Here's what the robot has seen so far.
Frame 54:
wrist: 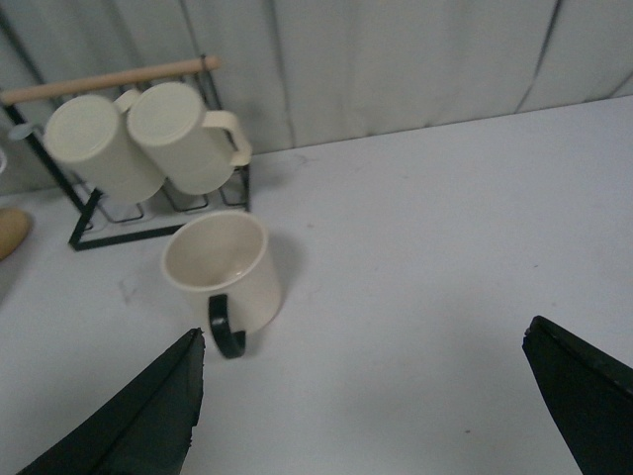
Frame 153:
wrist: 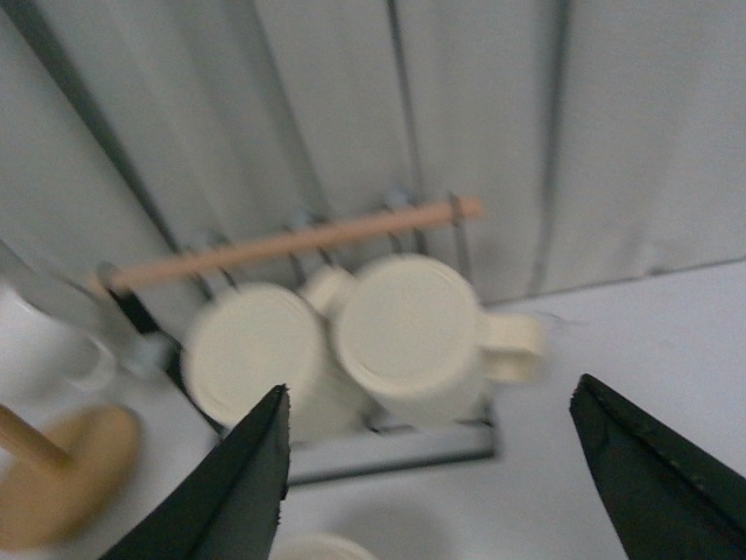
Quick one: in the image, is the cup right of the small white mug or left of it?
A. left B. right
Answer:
B. right
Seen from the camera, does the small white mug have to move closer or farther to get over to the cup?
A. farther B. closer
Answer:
B. closer
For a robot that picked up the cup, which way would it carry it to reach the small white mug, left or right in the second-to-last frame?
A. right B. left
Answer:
B. left
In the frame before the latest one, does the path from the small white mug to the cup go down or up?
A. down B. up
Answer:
A. down
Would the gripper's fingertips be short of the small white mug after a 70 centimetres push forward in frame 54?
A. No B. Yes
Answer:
A. No
